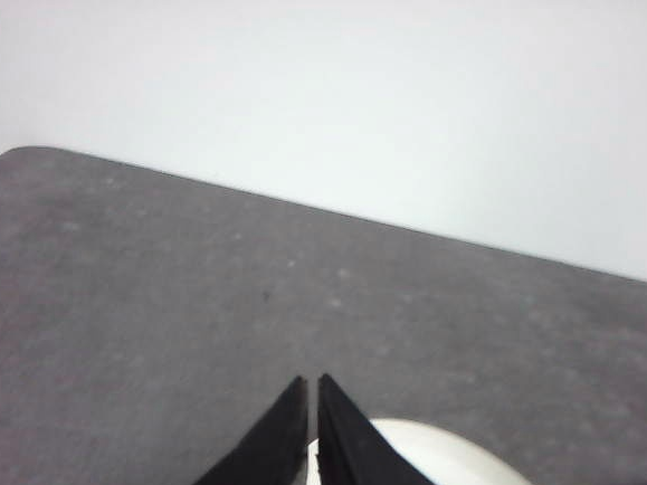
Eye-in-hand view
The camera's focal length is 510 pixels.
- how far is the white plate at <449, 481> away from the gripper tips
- Roughly 28.5 centimeters.
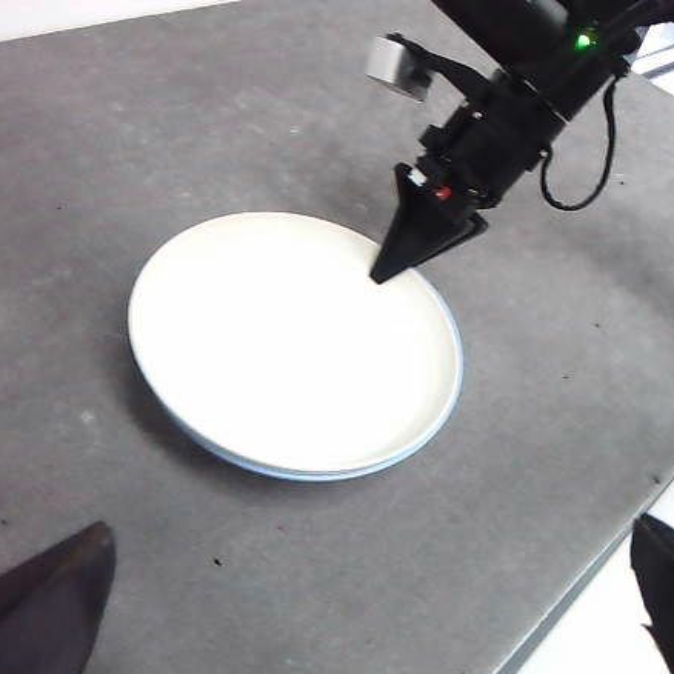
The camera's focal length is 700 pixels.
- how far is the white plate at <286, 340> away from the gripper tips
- Roughly 37.9 centimeters.
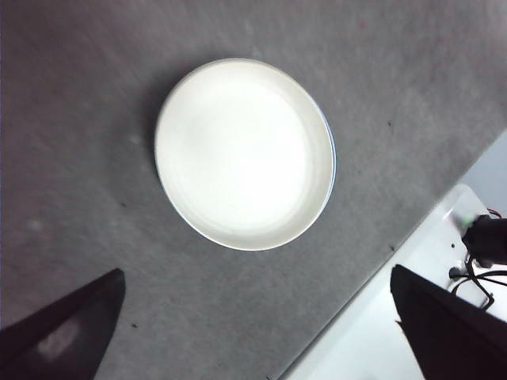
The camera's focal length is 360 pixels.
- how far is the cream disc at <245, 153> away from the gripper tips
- Roughly 29.2 centimeters.
